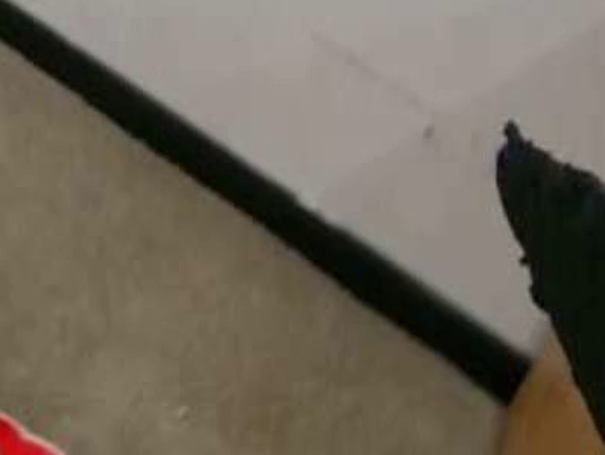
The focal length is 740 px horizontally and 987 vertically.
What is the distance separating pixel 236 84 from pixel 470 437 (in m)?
0.398

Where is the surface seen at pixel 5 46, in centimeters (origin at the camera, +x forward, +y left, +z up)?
(99.2, 42.3, 19.5)

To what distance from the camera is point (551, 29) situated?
2.552 ft

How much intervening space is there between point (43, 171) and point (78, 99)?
0.497 ft

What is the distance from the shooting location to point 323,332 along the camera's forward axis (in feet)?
2.833

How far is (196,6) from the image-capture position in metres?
0.892

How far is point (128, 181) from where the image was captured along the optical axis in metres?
0.901

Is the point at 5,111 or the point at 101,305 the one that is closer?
the point at 101,305

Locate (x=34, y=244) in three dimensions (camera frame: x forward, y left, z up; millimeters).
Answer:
(760, 288, -15)

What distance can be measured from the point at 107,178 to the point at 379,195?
0.326 m

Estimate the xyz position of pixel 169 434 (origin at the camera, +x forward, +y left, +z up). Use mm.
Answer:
(677, 123, -143)

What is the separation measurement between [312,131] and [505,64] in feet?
0.714

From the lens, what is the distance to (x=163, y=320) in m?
0.770

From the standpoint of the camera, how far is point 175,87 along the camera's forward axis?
3.080 ft

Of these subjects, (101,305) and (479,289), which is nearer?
(101,305)

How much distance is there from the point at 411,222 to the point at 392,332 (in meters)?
0.101

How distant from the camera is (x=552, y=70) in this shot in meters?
0.790

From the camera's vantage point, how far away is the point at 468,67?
815mm

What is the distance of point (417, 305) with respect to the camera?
2.991 feet

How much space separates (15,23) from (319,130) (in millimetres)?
447
